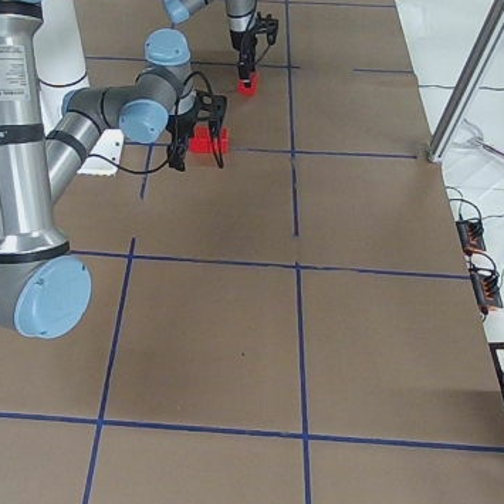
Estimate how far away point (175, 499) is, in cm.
94.3
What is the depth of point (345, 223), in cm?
132.0
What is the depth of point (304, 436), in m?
1.005
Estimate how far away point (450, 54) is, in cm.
191.1
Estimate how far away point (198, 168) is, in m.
1.422
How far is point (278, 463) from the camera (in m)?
0.980
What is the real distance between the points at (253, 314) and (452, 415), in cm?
44.2
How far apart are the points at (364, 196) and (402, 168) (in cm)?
16.7
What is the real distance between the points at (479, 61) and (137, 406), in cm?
107.5
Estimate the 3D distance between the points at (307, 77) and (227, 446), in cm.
121.3
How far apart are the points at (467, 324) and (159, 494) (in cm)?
74.6
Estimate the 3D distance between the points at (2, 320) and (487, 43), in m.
1.156
